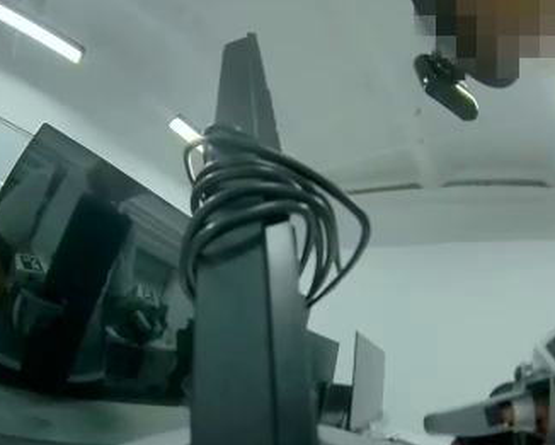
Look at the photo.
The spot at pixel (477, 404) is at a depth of 6.4in.
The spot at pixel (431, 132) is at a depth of 101.6in.
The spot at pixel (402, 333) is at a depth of 90.6in.
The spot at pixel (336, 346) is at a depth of 50.0in.
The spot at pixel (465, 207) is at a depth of 106.8in.
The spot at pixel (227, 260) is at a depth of 3.7in.
